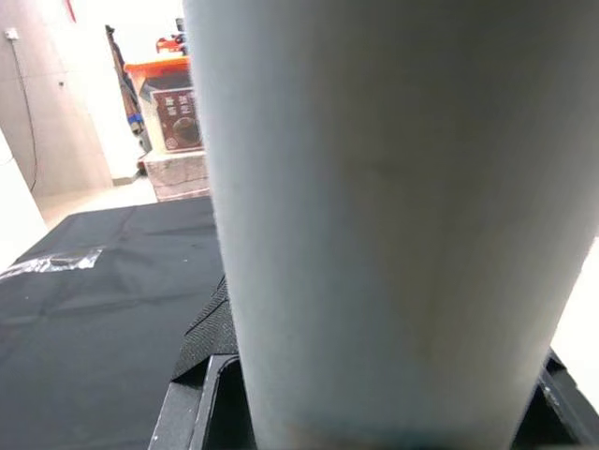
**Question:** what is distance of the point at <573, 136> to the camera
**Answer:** 37 mm

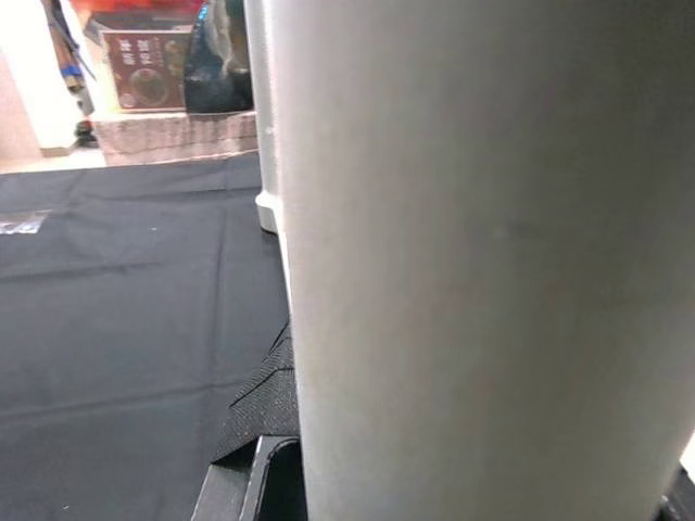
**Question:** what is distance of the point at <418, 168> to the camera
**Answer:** 38 mm

